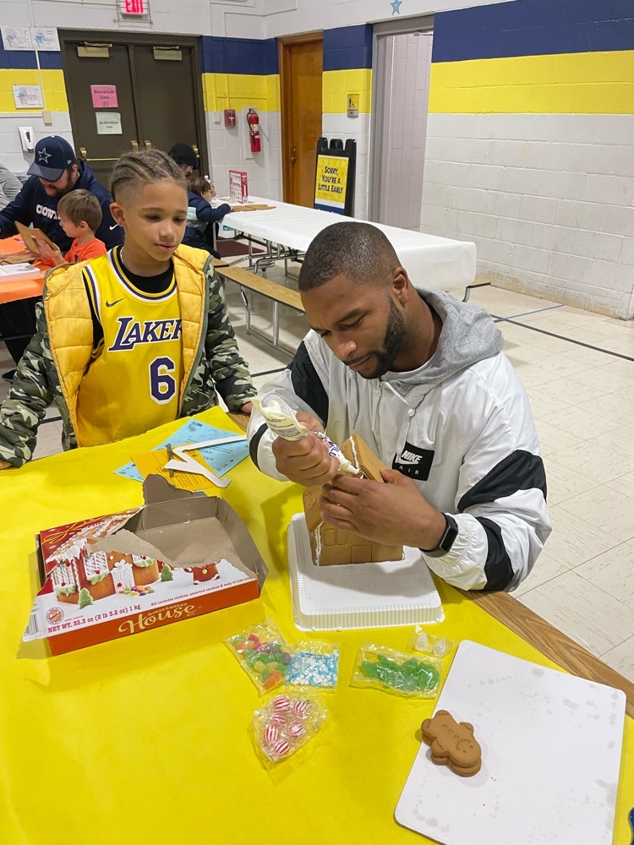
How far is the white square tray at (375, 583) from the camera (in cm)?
103.9
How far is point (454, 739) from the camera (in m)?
0.80
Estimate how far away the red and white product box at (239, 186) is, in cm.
602.3
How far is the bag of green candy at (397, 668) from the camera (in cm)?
91.7
